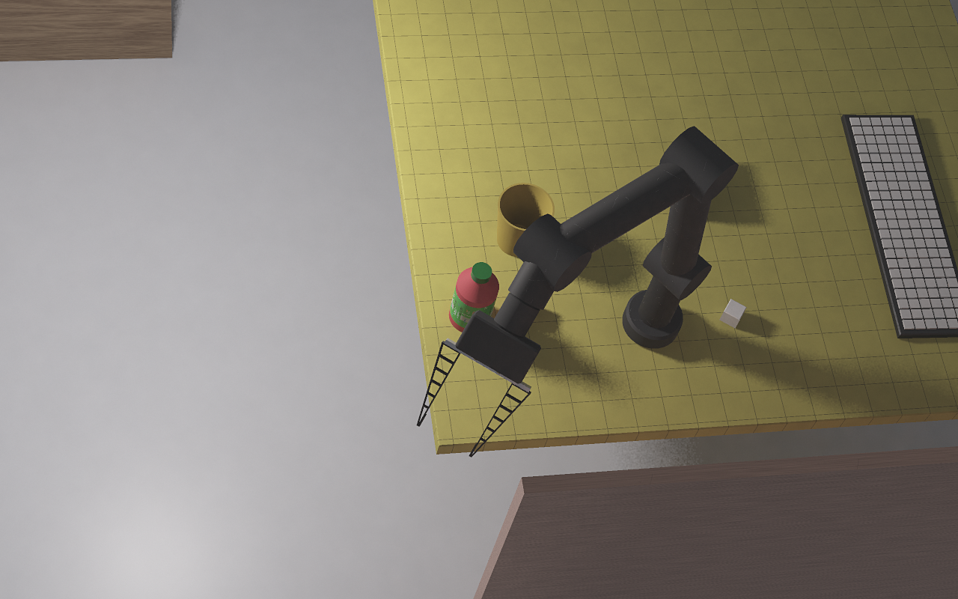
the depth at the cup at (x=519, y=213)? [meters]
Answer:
I'd estimate 2.67 m.
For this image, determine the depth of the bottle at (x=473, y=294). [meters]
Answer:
2.49 m.
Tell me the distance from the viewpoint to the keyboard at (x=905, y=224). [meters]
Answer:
Roughly 2.78 m from the viewpoint.
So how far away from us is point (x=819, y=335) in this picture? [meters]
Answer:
Approximately 2.67 m.
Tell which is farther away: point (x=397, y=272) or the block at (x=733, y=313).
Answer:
The more distant is point (x=397, y=272).
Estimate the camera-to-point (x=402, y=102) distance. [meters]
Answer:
Roughly 2.78 m.
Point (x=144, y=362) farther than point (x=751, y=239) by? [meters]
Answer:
Around 0.48 m, I think.
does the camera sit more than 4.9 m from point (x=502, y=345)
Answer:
No.
